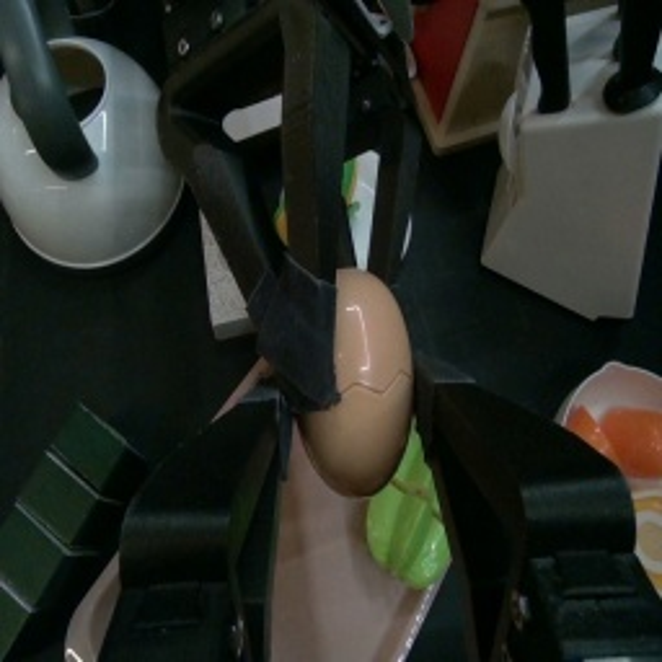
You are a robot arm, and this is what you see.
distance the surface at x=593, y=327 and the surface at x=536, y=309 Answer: My estimate is 4.0 cm.
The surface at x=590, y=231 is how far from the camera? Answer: Its depth is about 23.6 cm.
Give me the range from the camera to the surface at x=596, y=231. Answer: Looks like 23.5 cm.
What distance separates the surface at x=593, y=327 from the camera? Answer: Somewhere near 27.6 cm.
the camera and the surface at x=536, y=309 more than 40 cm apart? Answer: no
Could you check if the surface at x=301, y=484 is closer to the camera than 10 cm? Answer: no
